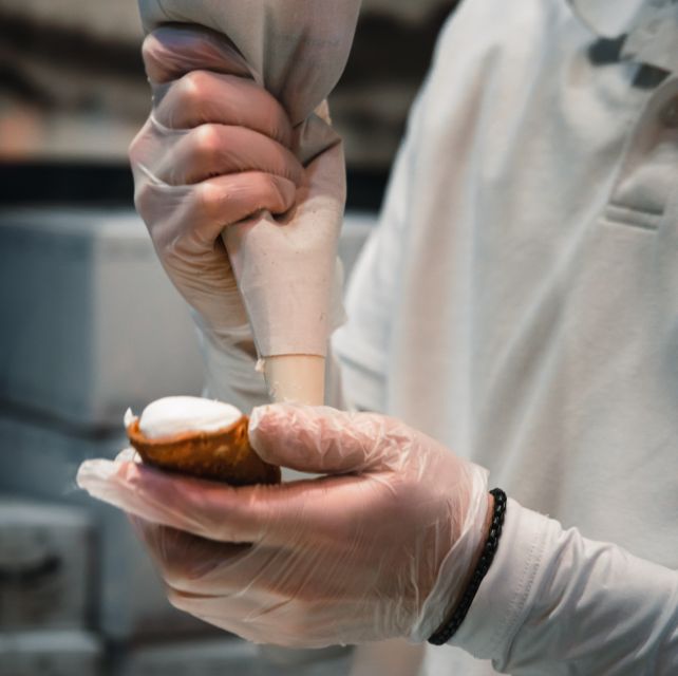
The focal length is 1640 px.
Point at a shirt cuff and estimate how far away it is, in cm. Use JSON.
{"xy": [506, 583], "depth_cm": 74.6}
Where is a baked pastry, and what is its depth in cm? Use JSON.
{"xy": [199, 440], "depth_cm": 66.9}
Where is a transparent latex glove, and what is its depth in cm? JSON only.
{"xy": [313, 531], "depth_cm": 69.0}
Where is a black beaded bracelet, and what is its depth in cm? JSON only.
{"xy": [477, 573], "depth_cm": 74.3}
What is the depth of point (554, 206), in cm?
93.1
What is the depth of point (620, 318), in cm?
86.8
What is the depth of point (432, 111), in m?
1.01
